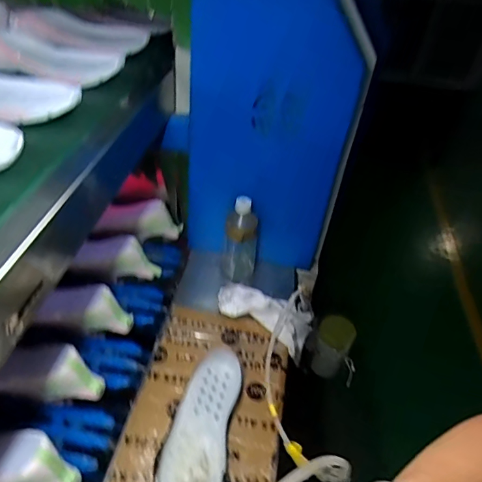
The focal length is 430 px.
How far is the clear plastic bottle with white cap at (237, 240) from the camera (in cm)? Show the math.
Edges: (244, 195), (237, 283)
Real size: about 17.9 cm
Size in the image = sqrt((244 - 237)^2 + (283 - 195)^2) = 88 px
Depth = focal length * real size / size in the image = 430 * 17.9 / 88 = 87.5 cm
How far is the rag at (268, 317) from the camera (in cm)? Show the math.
Edges: (217, 295), (308, 334)
Real size: about 18.7 cm
Size in the image = sqrt((308 - 217)^2 + (334 - 295)^2) = 99 px
Depth = focal length * real size / size in the image = 430 * 18.7 / 99 = 81.2 cm
